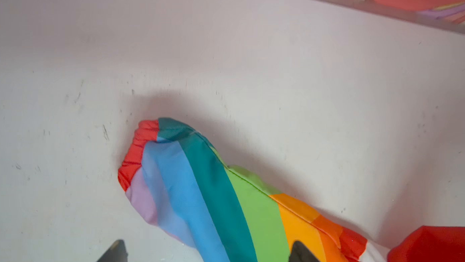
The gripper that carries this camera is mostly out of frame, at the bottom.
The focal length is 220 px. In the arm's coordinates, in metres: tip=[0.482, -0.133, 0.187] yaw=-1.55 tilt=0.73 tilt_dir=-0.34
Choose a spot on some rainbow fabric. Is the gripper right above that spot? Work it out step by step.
Rainbow fabric: pixel (209, 202)
Going straight down, the gripper lands at: (163, 210)
Error right in the image ≈ 0.040 m
Error up in the image ≈ 0.007 m
Image right, in the arm's axes = (cos(yaw), sin(yaw)) = (cos(-1.55), sin(-1.55)) = (0.021, -1.000)
Image up, in the arm's axes = (-sin(yaw), cos(yaw)) = (1.000, 0.021)
Move = error right * image right + error up * image up = 0.040 * (0.021, -1.000) + 0.007 * (1.000, 0.021) = (0.008, -0.040) m
Target = tip + move = (0.482, -0.133) + (0.008, -0.040) = (0.490, -0.173) m
Distance to move = sqrt(0.008^2 + (-0.040)^2) = 0.041 m
Lined up (within 0.02 m)? 0.041 >= 0.02, so no
